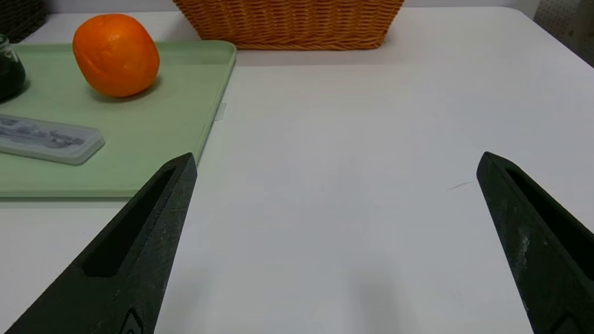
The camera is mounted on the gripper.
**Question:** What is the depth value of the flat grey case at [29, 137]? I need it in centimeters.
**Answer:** 30.7 cm

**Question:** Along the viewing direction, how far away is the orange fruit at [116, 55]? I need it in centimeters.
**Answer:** 33.7 cm

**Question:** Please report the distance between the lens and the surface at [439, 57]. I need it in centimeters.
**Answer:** 43.5 cm

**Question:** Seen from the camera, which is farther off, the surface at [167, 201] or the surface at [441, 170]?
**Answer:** the surface at [441, 170]

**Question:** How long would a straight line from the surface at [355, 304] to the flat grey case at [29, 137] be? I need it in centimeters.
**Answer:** 29.2 cm

